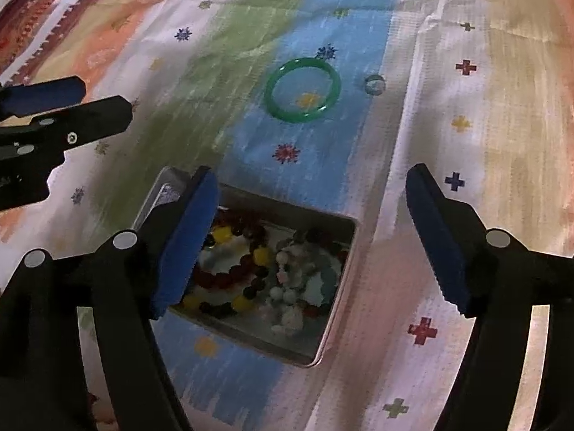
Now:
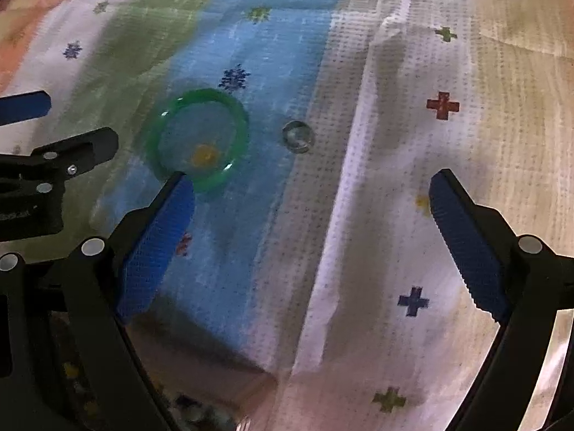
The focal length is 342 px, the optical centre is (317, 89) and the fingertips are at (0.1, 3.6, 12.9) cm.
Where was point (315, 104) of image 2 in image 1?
[385, 66]
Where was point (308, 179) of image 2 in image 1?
[382, 110]
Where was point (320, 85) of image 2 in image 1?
[387, 55]
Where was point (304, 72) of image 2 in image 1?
[375, 48]
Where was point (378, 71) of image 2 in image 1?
[424, 47]
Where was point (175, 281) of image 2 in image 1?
[287, 180]
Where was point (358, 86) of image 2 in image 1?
[412, 56]
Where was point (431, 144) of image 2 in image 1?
[460, 89]
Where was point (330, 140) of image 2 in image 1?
[395, 87]
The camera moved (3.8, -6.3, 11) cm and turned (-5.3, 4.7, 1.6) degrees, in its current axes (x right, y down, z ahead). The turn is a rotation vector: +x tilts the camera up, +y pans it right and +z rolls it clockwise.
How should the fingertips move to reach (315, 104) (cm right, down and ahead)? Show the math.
In image 1: (385, 66)
Lens distortion: small
Without the rotation = (385, 66) rotated by (5.3, -4.7, -1.6) degrees = (356, 33)
Disparity in y = 33 - 104 = -71 px
Pixels from centre = 33 - 89 = -56 px
Depth = (focal length * move down - pixels from centre * move ahead) / disparity = (342 * (-6.3) - (-56) * 11) / (-71) = (-2154.6 - (-616)) / (-71) = -1538.6 / (-71) = 21.7 cm
Right of the camera = (x - centre x) * depth / focal length = (315 - 317) * 21.7 / 342 = -0.1 cm
Down from the camera = (y - centre y) * depth / focal length = (104 - 89) * 21.7 / 342 = 1.0 cm
From the fingertips = (right, down, depth) - fingertips = (-0.1, 1.0, 21.7) - (0.1, 3.6, 12.9) = (-0.2, -2.6, 8.8) cm
Between the fingers? no
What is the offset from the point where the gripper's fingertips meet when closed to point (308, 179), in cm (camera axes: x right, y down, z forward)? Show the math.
In image 1: (382, 110)
Lens distortion: small
Without the rotation = (382, 110) rotated by (5.3, -4.7, -1.6) degrees = (353, 77)
Disparity in y = 77 - 179 = -102 px
Pixels from centre = 77 - 89 = -12 px
Depth = (focal length * move down - pixels from centre * move ahead) / disparity = (342 * (-6.3) - (-12) * 11) / (-102) = (-2154.6 - (-132)) / (-102) = -2022.6 / (-102) = 19.8 cm
Right of the camera: about -0.5 cm
Down from the camera: about 5.4 cm
From the fingertips = (right, down, depth) - fingertips = (-0.5, 5.4, 19.8) - (0.1, 3.6, 12.9) = (-0.6, 1.8, 6.9) cm
Between the fingers? no
